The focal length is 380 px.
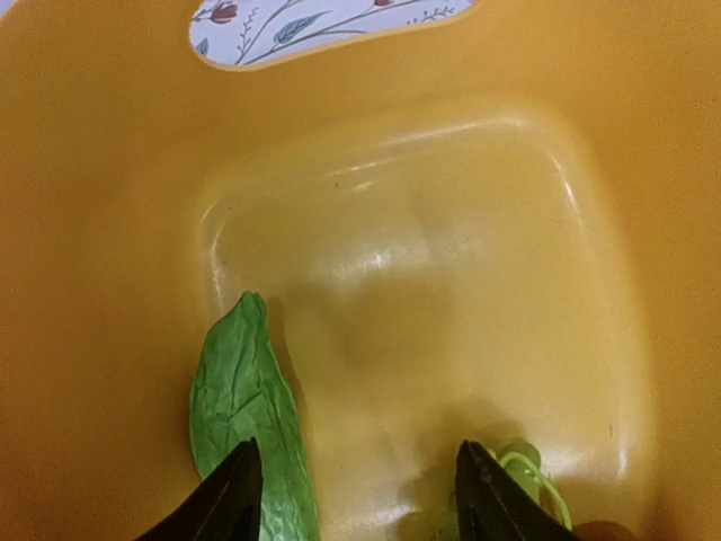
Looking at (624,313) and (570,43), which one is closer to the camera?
(570,43)

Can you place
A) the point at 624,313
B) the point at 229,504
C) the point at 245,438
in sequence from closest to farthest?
the point at 229,504 < the point at 245,438 < the point at 624,313

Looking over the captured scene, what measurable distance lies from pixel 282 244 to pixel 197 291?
4.1 cm

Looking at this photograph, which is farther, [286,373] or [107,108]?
[286,373]

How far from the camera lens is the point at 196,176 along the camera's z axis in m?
0.14

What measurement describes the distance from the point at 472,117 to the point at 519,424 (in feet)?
0.42

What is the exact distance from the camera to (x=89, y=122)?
83 millimetres

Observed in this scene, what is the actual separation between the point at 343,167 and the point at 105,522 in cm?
15.2

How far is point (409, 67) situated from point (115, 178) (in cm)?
10.3

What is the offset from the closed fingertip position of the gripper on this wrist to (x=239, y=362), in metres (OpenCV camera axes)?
(-0.039, -0.020, 0.026)

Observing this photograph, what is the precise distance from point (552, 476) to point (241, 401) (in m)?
0.14

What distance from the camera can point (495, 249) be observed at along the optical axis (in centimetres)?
14.6

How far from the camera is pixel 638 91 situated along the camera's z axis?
0.304ft

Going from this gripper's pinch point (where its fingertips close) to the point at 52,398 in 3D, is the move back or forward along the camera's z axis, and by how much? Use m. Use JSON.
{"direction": "back", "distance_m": 0.017}

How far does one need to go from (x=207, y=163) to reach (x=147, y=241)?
0.04m

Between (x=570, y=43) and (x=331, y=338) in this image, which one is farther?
(x=331, y=338)

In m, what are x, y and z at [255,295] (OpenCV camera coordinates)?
(-0.034, 0.010, 0.126)

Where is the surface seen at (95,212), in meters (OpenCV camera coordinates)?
(-0.081, -0.017, 0.099)

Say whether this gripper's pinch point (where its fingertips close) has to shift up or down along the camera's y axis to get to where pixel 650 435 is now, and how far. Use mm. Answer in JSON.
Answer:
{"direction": "down", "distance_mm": 24}

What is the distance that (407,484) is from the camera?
143 mm

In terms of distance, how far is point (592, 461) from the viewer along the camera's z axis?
5.33 inches

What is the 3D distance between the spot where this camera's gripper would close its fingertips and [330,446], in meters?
0.06

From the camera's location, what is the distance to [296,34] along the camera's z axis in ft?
0.54

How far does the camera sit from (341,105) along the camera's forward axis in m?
0.13

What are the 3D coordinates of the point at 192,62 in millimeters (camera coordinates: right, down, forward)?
(-47, -57, 91)

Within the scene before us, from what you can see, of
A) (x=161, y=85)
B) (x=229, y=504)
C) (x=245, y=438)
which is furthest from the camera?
(x=245, y=438)

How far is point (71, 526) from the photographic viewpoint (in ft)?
0.22
